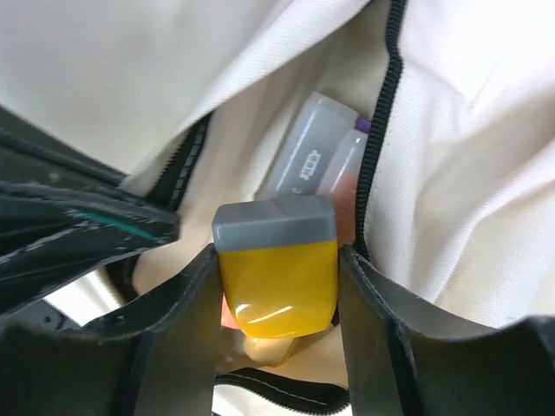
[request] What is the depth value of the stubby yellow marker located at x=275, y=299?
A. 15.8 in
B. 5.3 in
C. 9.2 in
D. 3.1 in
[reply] B
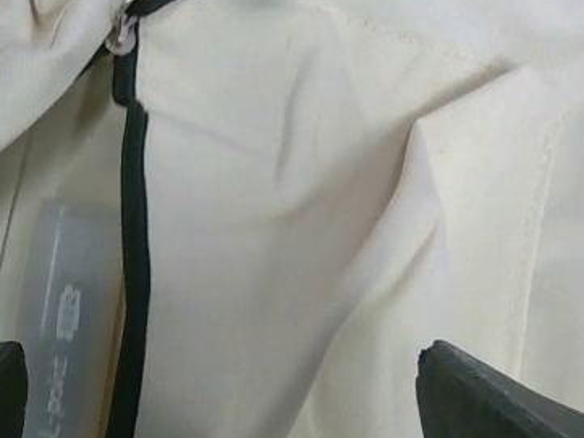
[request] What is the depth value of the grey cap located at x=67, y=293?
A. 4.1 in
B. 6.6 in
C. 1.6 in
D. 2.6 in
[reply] B
